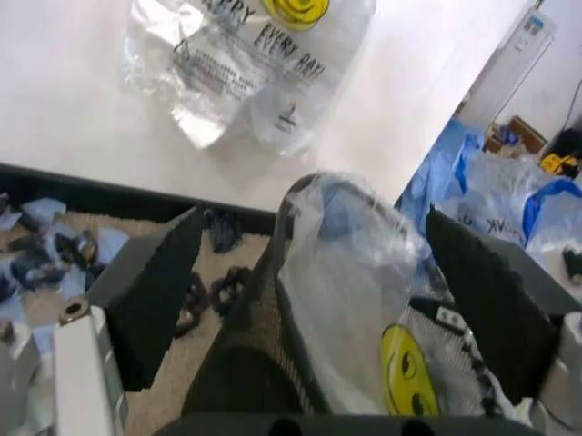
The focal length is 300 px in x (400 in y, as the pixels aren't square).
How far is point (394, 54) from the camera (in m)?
0.541
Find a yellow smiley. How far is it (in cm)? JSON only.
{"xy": [409, 391], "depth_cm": 31.3}
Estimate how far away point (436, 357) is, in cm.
30.7
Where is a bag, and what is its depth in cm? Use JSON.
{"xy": [265, 63], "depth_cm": 39.2}
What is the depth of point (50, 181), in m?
0.430
